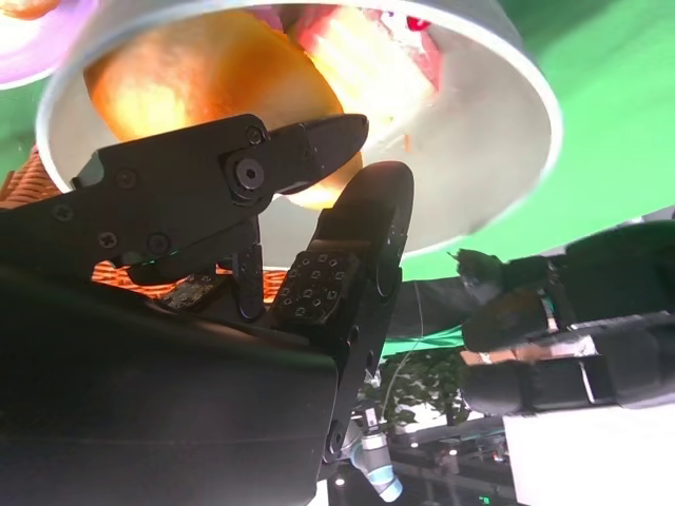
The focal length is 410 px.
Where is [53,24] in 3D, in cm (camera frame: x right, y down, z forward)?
(-12.0, -9.5, 17.0)

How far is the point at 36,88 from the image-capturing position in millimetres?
219

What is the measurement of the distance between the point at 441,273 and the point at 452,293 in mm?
402

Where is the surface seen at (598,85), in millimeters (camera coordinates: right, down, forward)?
(175, -113, 276)

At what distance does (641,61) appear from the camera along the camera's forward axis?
0.257m

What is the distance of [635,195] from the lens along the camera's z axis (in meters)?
0.475

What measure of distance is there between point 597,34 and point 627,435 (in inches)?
89.07

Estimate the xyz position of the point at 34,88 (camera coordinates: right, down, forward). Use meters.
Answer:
(-0.165, -0.088, 0.218)

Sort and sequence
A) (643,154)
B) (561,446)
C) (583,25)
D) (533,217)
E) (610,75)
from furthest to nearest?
(561,446), (533,217), (643,154), (610,75), (583,25)

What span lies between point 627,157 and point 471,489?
17.214 feet

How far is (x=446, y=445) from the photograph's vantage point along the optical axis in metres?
4.829

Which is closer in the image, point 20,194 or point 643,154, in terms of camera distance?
point 20,194

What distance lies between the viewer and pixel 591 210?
0.514 m

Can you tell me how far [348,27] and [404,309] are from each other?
917 mm

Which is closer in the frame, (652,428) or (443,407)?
(652,428)

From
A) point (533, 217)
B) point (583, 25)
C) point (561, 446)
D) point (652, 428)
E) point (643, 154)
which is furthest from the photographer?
point (561, 446)

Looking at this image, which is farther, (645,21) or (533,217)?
(533,217)

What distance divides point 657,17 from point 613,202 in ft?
1.039

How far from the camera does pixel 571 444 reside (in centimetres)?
212.0

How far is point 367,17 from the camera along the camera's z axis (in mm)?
192

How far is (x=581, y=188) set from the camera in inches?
17.45

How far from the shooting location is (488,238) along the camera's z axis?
589 millimetres
